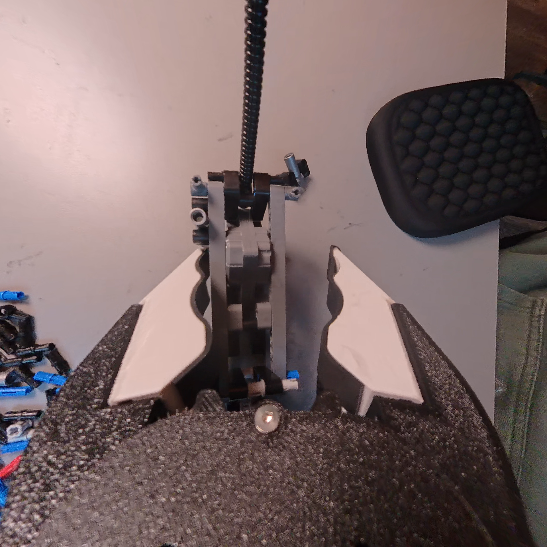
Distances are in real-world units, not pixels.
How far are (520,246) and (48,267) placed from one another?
405 mm

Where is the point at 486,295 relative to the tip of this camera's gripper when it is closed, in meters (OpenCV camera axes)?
(0.199, 0.035, 0.062)

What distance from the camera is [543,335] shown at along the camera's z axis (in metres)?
0.190

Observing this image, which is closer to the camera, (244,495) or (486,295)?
(244,495)

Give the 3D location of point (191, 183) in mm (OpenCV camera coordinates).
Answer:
(-39, -43, 109)

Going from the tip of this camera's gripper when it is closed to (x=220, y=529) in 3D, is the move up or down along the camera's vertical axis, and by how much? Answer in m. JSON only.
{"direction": "down", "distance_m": 0.057}

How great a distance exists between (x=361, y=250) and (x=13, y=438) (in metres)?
0.255

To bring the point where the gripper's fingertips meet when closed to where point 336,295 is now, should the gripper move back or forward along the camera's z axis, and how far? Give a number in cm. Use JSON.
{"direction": "back", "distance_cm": 4.7}

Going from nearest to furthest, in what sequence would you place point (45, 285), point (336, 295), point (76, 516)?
1. point (76, 516)
2. point (336, 295)
3. point (45, 285)

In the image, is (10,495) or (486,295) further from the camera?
(486,295)

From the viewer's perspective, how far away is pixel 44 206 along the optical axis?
14.5 centimetres

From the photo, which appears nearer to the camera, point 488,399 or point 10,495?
point 10,495

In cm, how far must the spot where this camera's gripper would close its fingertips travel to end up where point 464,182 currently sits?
17.7

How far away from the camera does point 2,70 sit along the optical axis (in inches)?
5.69

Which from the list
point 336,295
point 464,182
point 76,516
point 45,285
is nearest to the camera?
point 76,516

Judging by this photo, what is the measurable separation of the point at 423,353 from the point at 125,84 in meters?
0.235

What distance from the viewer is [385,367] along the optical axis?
68 mm

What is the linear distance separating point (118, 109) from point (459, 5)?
0.340m

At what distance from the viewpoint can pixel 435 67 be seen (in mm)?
220

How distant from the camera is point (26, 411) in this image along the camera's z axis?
0.437 ft

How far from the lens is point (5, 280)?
0.453 feet

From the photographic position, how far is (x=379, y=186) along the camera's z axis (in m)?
0.196

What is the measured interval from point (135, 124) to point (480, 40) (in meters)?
0.343

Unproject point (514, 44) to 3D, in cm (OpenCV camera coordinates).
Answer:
(131.9, -125.1, 125.6)

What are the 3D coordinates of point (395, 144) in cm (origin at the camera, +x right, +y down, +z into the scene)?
(9.7, -10.3, 18.4)

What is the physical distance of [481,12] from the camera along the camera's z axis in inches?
9.30

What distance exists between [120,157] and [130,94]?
4.6cm
